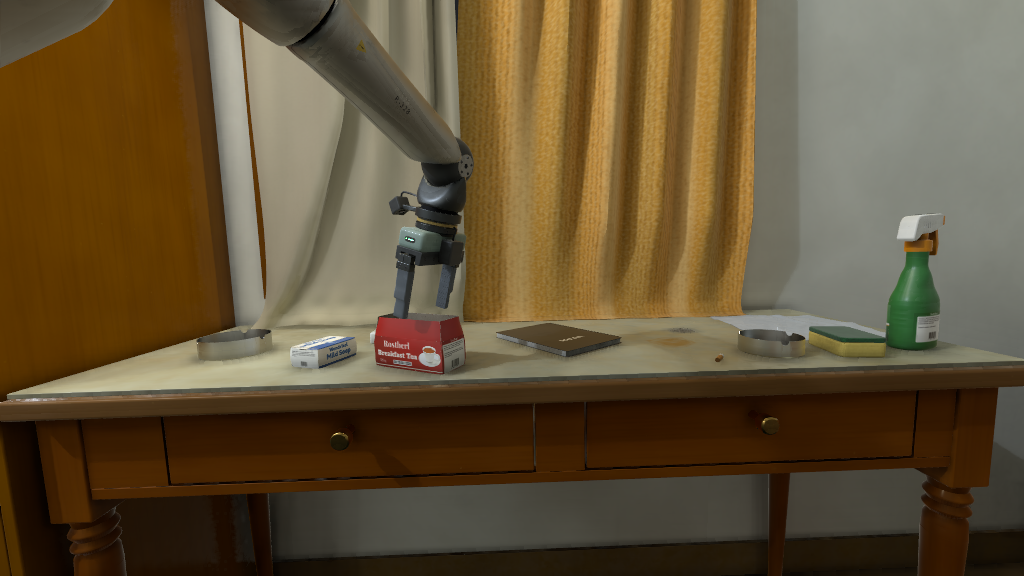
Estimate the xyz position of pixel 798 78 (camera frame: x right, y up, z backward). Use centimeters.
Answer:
(74.6, 54.5, -102.7)

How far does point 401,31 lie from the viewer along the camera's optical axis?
3.087ft

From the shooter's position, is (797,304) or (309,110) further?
(797,304)

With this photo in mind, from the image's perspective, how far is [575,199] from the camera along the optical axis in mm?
1015

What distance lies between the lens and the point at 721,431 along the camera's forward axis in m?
0.61

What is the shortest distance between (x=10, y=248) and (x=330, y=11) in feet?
2.09

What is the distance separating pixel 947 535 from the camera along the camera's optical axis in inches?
25.55

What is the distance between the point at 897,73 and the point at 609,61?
2.579 feet

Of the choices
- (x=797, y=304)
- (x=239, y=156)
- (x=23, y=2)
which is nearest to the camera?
(x=23, y=2)

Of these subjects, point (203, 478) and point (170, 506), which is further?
point (170, 506)

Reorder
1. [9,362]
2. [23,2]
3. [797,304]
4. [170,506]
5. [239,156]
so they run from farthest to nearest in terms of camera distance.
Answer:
[797,304]
[239,156]
[170,506]
[9,362]
[23,2]

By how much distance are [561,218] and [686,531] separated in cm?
97.4

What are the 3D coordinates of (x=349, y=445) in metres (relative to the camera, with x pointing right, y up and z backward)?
(-0.248, -0.241, -0.603)

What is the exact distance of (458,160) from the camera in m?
0.55

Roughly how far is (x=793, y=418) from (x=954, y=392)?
0.26 metres

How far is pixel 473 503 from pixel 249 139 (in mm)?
1149

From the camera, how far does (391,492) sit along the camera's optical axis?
111.5 centimetres

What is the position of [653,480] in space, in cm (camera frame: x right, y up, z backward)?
(40.5, -55.1, -112.9)

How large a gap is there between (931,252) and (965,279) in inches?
26.94

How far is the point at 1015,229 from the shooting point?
108.0 centimetres

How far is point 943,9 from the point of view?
40.08 inches

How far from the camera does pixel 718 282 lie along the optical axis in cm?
103.5

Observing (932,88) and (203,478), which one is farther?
(932,88)
